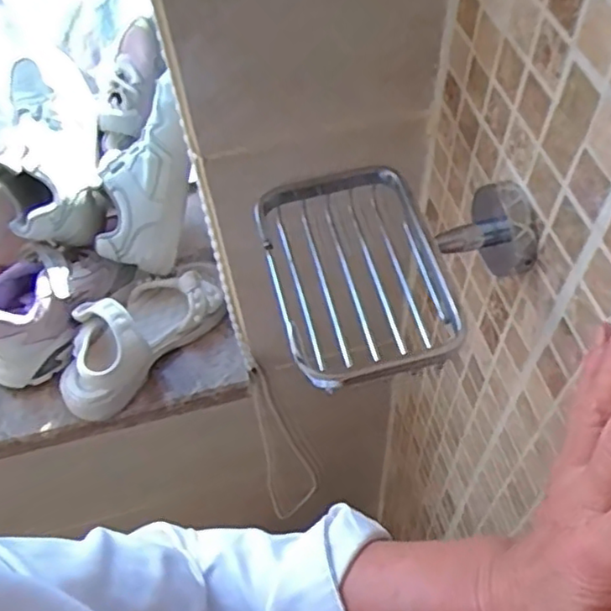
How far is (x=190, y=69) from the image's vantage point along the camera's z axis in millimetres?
378

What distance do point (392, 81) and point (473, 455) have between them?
1.005ft

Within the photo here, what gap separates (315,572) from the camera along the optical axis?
0.357 m

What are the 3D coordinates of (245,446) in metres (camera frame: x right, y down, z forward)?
(-0.072, 0.171, 0.780)

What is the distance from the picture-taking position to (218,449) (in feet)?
2.510

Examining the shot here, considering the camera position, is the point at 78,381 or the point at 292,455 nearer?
the point at 78,381

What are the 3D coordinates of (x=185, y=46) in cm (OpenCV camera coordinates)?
(-6.8, -14.6, 36.3)

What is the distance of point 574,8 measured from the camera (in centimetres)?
26.6

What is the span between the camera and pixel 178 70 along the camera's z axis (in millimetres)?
380

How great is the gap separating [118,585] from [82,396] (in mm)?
315

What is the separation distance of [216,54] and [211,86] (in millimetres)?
23

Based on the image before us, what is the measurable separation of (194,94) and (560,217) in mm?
226

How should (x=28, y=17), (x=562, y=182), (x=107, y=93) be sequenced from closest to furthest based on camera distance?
(x=562, y=182) → (x=107, y=93) → (x=28, y=17)

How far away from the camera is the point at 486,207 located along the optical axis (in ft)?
1.201

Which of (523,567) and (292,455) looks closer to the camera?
(523,567)

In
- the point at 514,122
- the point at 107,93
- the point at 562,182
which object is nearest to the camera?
the point at 562,182

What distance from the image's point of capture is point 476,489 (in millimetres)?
546

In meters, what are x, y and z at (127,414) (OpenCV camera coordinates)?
(-0.170, 0.104, 0.618)

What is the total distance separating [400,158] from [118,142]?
0.304 metres

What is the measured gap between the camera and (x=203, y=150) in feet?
1.411

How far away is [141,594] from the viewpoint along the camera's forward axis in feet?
1.070

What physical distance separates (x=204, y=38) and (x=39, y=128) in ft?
1.060
